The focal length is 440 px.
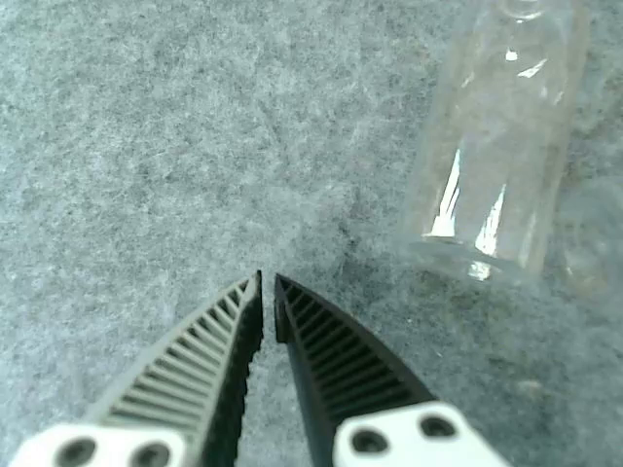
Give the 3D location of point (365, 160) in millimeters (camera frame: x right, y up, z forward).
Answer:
(19, 27, 150)

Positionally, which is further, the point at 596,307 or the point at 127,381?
the point at 596,307

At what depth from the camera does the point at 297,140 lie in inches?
6.01

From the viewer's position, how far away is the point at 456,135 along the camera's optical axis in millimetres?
150

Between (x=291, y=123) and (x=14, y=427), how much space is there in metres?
0.135

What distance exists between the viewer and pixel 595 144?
0.147 metres

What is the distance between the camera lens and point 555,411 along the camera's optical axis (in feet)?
0.434

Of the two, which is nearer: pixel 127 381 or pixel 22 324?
pixel 127 381

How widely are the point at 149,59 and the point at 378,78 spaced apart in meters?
0.083

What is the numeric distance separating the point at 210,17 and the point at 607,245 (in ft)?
0.519

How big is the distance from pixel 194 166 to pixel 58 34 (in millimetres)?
76

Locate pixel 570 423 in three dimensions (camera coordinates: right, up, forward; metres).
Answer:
(0.078, -0.056, 0.131)

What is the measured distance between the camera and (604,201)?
0.144m

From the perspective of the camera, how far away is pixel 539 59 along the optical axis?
0.505ft

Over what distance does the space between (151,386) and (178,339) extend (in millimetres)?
15

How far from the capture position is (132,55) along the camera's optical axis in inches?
6.38

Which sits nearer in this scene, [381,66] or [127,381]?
[127,381]

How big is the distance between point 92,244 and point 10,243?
0.029 metres

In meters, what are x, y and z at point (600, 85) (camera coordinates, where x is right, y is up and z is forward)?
(0.100, 0.053, 0.151)

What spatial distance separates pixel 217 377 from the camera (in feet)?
0.301

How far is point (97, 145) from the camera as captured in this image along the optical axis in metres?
0.156
